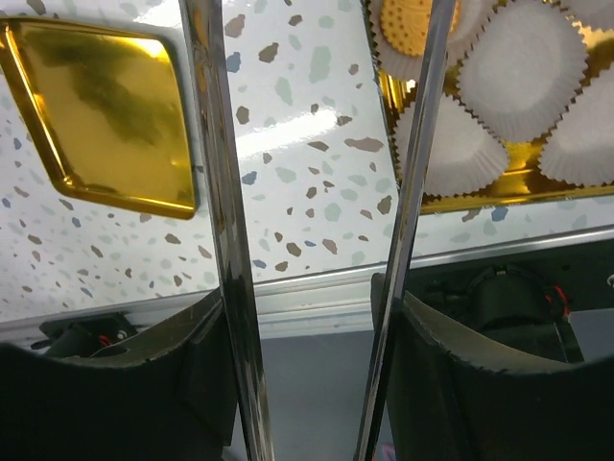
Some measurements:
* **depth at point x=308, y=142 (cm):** 32.3
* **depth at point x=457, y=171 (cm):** 28.5
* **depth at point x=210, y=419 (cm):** 8.9
